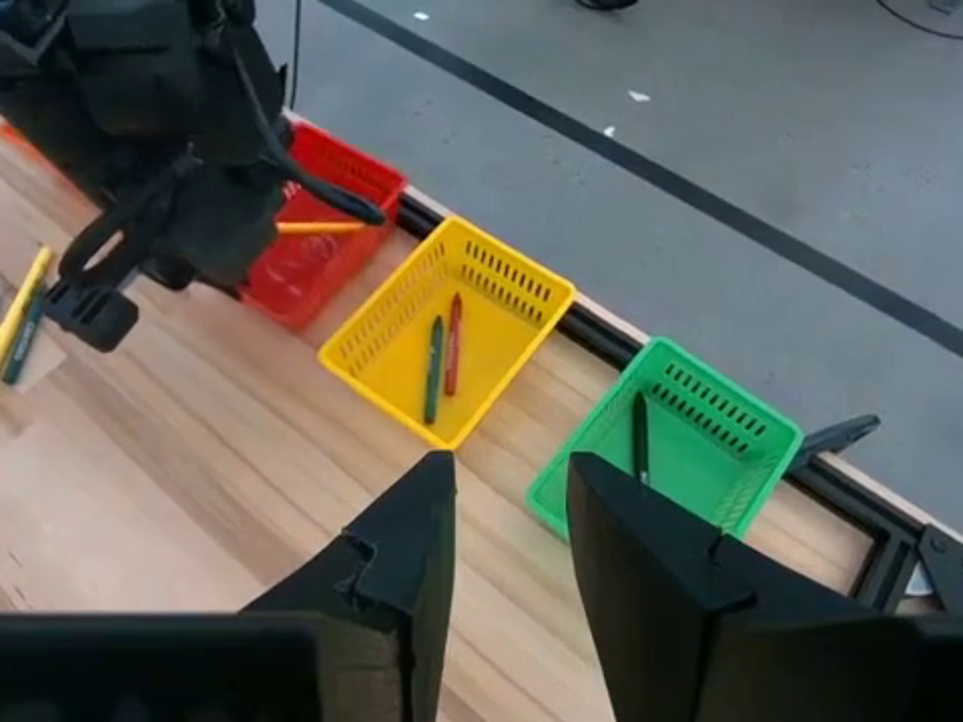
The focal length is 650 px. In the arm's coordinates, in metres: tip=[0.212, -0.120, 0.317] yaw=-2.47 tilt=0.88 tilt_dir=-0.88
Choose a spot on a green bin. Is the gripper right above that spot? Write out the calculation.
Green bin: pixel (673, 434)
Going straight down, the gripper lands at: (485, 663)
Offset right in the picture ≈ 0.137 m
Offset up in the picture ≈ 0.150 m
Picture right, in the arm's axes = (cos(yaw), sin(yaw)) = (cos(-2.47), sin(-2.47)) = (-0.783, -0.622)
Picture up, in the arm's axes = (-sin(yaw), cos(yaw)) = (0.622, -0.783)
Move = offset right × picture right + offset up × picture up = 0.137 × (-0.783, -0.622) + 0.150 × (0.622, -0.783) = (-0.014, -0.203) m
New position = tip + move = (0.212, -0.120) + (-0.014, -0.203) = (0.198, -0.323) m
Distance to move = √((-0.014)² + (-0.203)²) = 0.203 m
Lined up (within 0.02 m)? 0.203 ≥ 0.02, so no
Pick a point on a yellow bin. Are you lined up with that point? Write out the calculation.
Yellow bin: pixel (446, 329)
Going straight down, the gripper lands at: (485, 663)
Offset right in the picture ≈ -0.026 m
Offset up in the picture ≈ 0.235 m
Picture right, in the arm's axes = (cos(yaw), sin(yaw)) = (cos(-2.47), sin(-2.47)) = (-0.783, -0.622)
Picture up, in the arm's axes = (-sin(yaw), cos(yaw)) = (0.622, -0.783)
Move = offset right × picture right + offset up × picture up = -0.026 × (-0.783, -0.622) + 0.235 × (0.622, -0.783) = (0.167, -0.168) m
New position = tip + move = (0.212, -0.120) + (0.167, -0.168) = (0.379, -0.288) m
Distance to move = √(0.167² + (-0.168)²) = 0.237 m
Lined up (within 0.02 m)? 0.237 ≥ 0.02, so no
